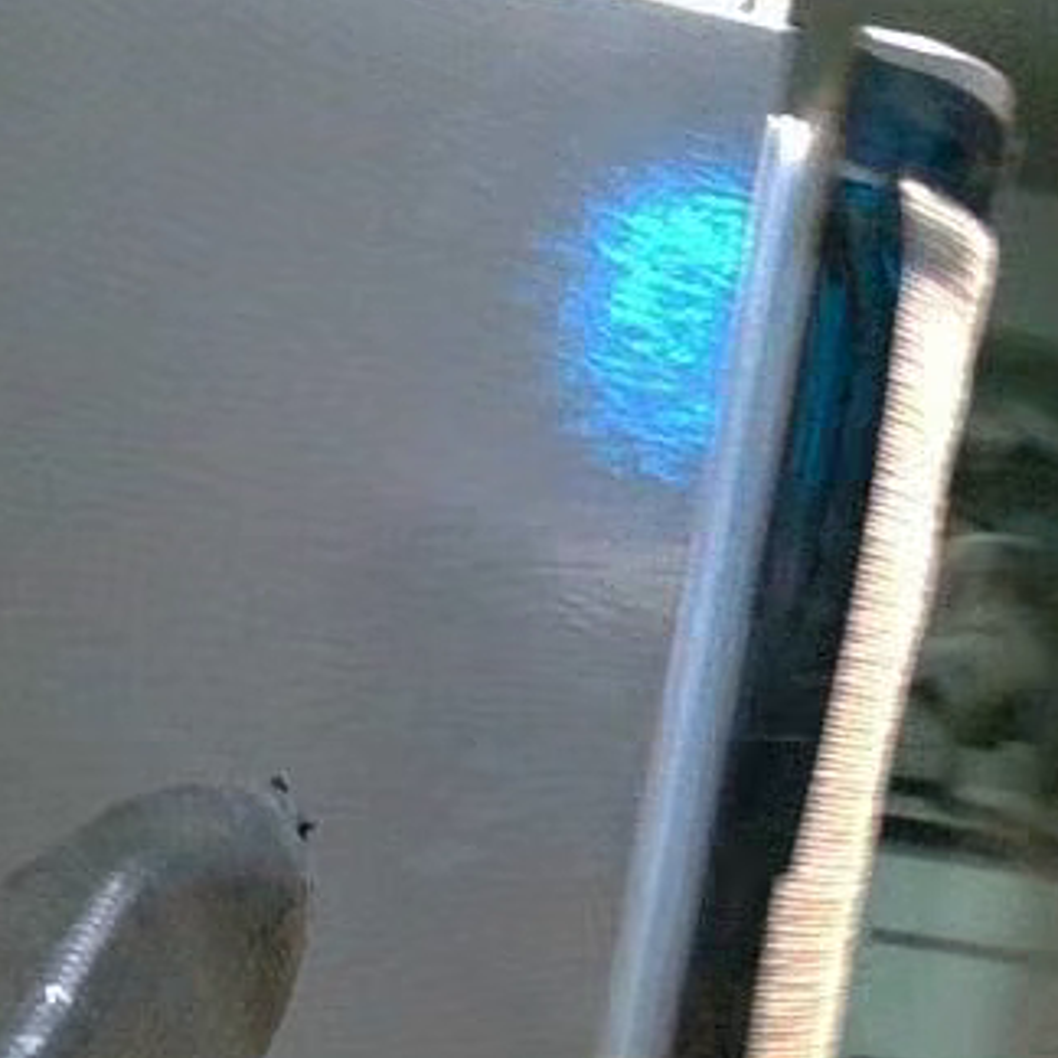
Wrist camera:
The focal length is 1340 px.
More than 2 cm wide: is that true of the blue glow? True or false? true
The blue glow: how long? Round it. approximately 6 cm
